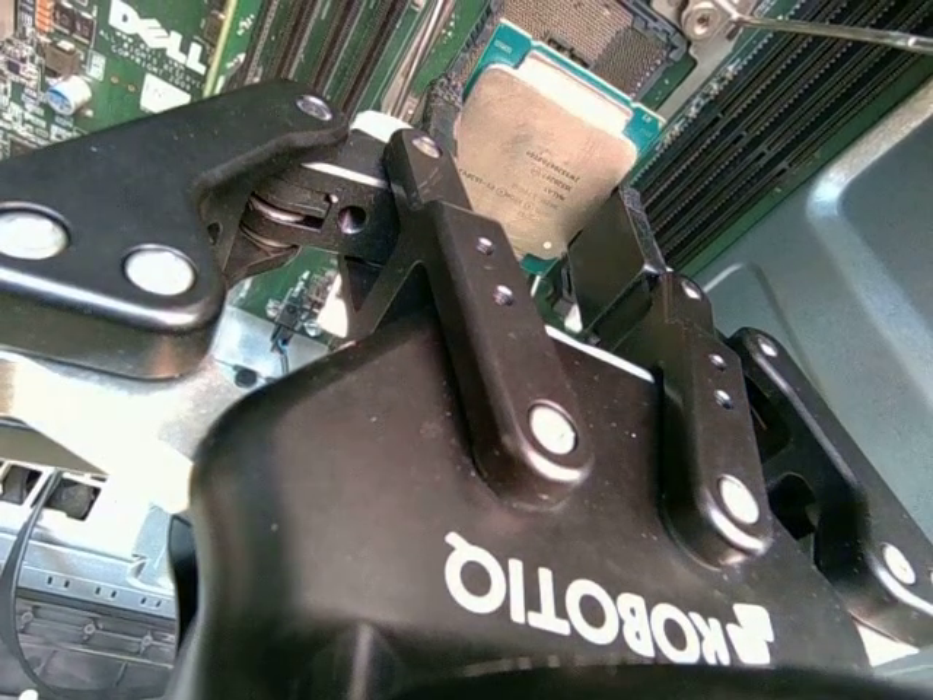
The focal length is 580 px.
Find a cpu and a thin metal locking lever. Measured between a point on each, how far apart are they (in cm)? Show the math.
Cpu: pixel (561, 139), depth ~ 12.3 cm
Thin metal locking lever: pixel (831, 29), depth ~ 12.3 cm
Offset in the image plane ~ 6.3 cm
Depth offset = 12.3 - 12.3 = 0.0 cm
Total distance = sqrt(offset in the image plane**2 + depth offset**2) = sqrt(6.3**2 + 0.0**2) = 6.3 cm
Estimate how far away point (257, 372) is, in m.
0.284
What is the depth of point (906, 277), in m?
0.152
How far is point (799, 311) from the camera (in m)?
0.174
